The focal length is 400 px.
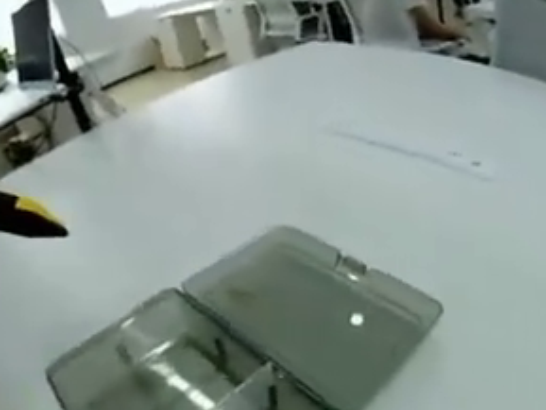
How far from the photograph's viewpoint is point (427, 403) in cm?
22.7

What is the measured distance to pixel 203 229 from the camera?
1.384 feet

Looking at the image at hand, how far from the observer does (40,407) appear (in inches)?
9.45

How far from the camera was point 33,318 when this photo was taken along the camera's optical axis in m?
0.328

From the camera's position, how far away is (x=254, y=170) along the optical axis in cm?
52.0

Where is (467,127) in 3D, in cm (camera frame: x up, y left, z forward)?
(12.9, -31.4, 57.6)

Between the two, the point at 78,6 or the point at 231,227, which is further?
the point at 78,6

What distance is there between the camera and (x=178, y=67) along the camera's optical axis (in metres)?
4.732

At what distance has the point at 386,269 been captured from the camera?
0.339 metres

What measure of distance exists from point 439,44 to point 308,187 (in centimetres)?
186.1

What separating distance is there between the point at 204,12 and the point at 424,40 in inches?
122.01

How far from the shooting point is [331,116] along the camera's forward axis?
0.651 m

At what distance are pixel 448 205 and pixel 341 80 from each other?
1.640 feet

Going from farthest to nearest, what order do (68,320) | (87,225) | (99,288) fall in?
(87,225)
(99,288)
(68,320)

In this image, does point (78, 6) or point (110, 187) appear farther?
point (78, 6)

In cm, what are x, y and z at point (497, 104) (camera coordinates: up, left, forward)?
(19.9, -43.4, 65.7)

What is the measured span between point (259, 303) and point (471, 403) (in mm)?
171

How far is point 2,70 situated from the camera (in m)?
2.545

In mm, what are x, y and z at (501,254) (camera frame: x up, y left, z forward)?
(-36, -222, 336)

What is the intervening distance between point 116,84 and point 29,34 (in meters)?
4.347

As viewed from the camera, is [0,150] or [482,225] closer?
[482,225]

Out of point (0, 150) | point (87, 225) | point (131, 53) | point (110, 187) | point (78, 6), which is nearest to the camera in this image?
point (87, 225)

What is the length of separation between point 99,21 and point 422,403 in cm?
528.8
